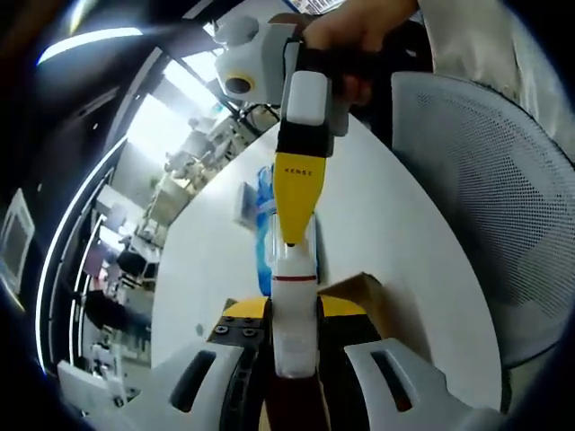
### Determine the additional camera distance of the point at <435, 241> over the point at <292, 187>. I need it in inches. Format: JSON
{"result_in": 4.3}

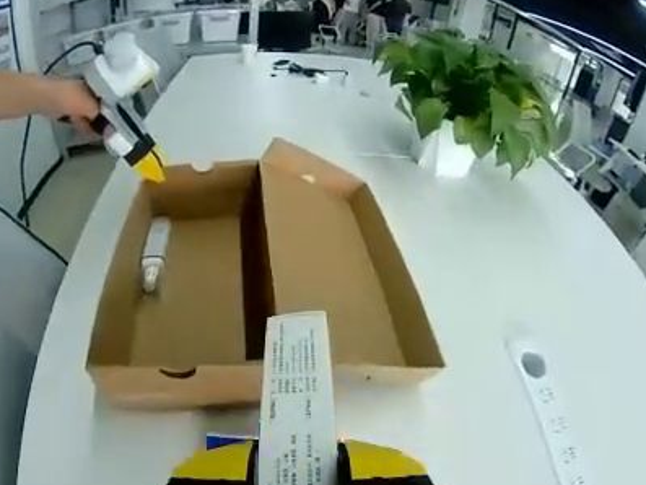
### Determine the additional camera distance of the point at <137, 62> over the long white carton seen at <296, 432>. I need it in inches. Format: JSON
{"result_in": 8.3}

